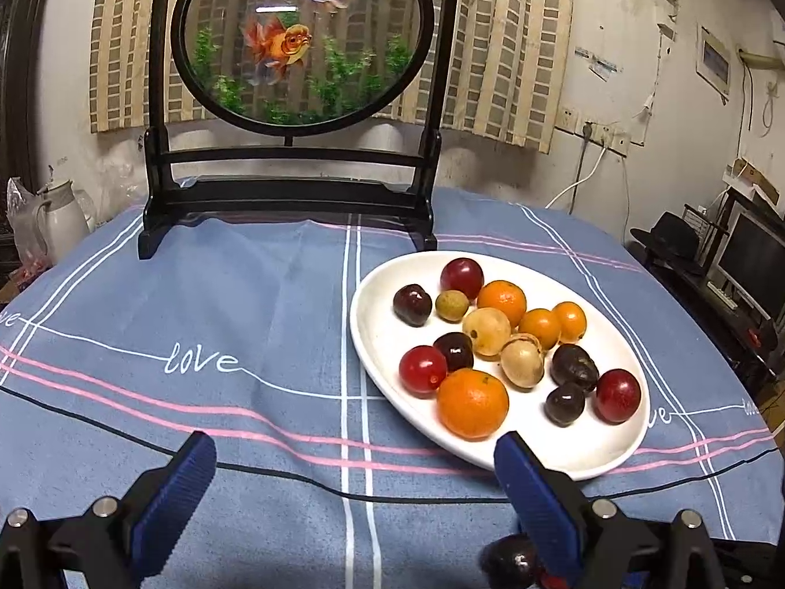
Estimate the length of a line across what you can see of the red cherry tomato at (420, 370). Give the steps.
Actual size ≈ 3.1 cm
Endpoints: (405, 386), (440, 351)
Size in pixels = sqrt((440 - 405)^2 + (386 - 351)^2) = 49 px
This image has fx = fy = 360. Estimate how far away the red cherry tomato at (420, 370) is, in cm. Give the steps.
Depth = focal length * actual size / size in pixels = 360 * 3.1 / 49 = 22.8 cm
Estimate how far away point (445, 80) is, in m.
0.330
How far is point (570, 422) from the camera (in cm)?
21.0
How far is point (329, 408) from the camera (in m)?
0.229
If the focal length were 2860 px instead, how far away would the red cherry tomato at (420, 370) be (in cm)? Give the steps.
Depth = focal length * actual size / size in pixels = 2860 * 3.1 / 49 = 180.9 cm
